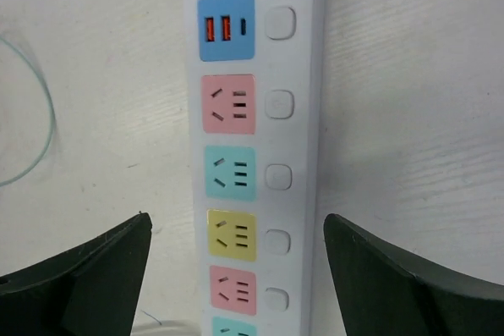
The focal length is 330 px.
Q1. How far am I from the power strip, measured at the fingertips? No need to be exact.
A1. 10 centimeters.

